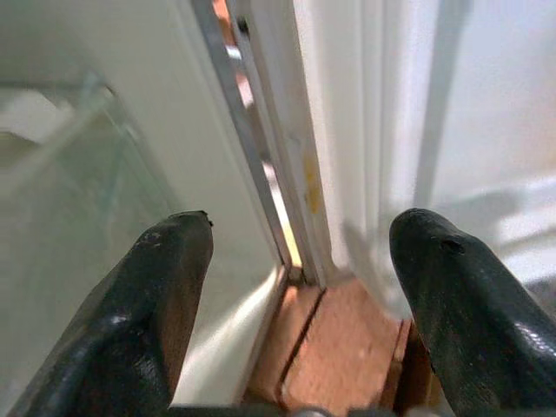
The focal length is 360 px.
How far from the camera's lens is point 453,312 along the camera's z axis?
7.0cm

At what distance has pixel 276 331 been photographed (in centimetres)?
39.5

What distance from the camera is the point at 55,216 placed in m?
0.232

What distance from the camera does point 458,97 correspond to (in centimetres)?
22.4

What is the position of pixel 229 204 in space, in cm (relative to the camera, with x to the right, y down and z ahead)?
(-4.2, -0.2, 30.3)

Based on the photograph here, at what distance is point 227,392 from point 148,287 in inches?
11.52

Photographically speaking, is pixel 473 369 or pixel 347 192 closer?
pixel 473 369

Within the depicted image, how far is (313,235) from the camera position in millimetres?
315

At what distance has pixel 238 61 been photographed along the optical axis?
20.1 centimetres

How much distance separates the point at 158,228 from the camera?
3.26 inches

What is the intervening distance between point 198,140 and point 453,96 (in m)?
0.172

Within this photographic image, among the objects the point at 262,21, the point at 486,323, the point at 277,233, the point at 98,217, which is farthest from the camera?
the point at 277,233

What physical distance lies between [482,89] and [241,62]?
0.151 m

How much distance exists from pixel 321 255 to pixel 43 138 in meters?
0.239

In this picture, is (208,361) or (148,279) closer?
(148,279)

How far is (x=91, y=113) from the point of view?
23.9cm

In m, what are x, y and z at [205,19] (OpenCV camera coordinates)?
(-0.039, -0.099, 0.187)
